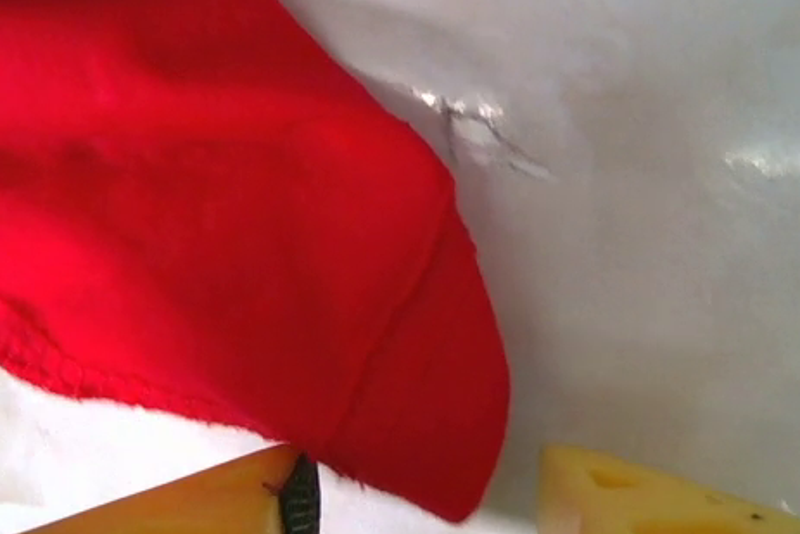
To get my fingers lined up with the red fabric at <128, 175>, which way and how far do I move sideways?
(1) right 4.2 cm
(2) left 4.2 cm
2
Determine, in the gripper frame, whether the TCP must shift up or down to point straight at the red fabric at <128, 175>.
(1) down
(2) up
2
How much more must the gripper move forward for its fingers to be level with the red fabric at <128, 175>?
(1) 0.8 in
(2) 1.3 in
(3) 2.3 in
1
